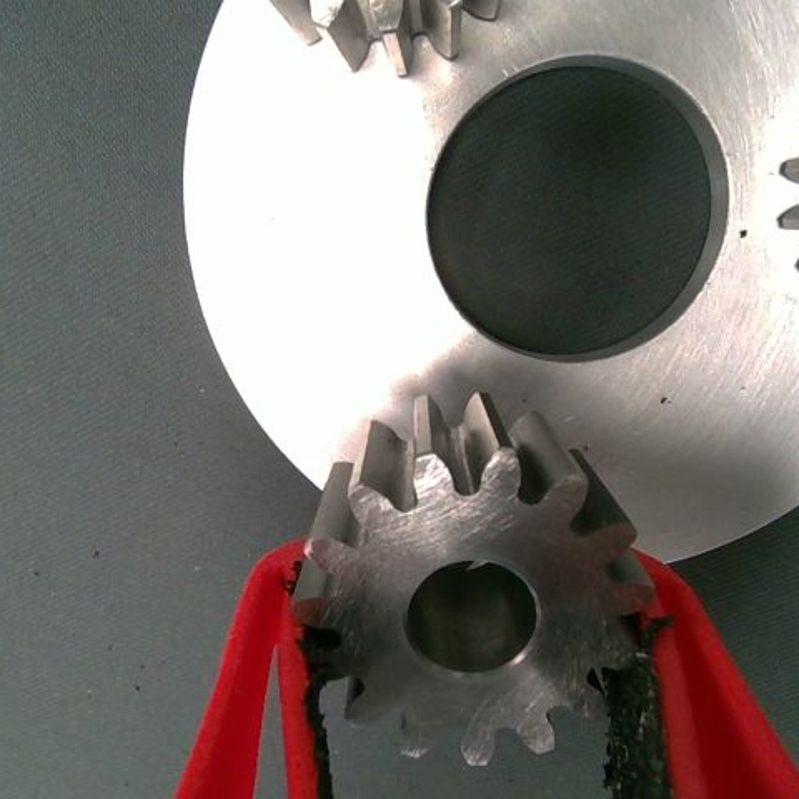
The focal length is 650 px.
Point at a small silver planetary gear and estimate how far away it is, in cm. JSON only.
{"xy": [468, 575], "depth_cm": 8.3}
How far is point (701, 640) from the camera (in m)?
0.072
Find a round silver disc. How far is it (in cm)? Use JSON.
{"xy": [332, 268], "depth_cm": 11.6}
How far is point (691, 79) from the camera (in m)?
0.104
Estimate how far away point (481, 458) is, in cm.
7.8
